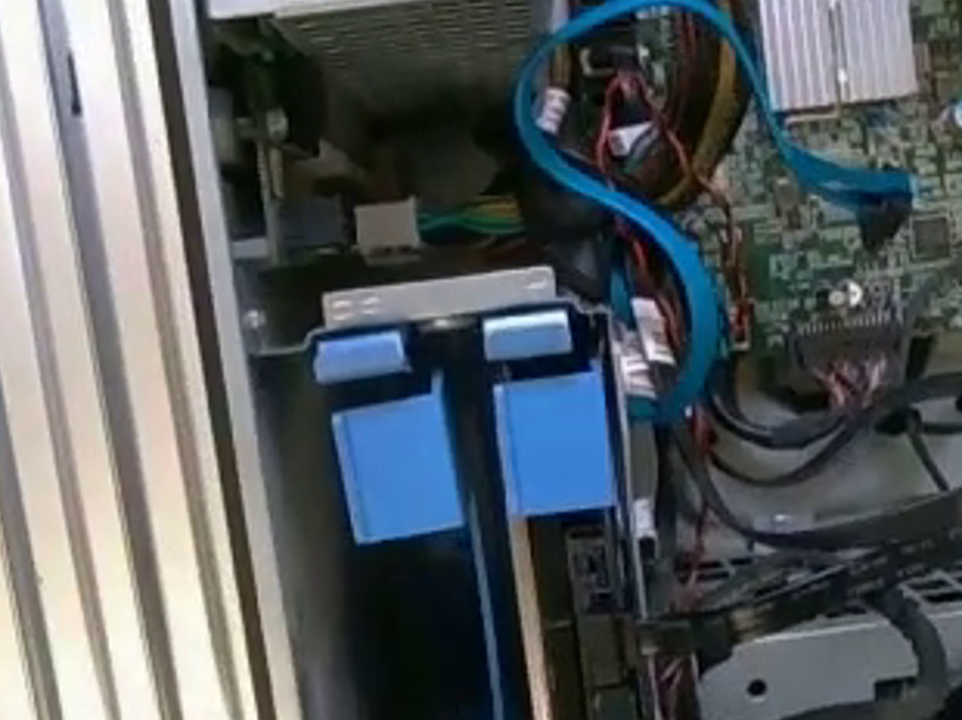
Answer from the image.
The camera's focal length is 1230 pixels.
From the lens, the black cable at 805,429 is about 15 inches away.
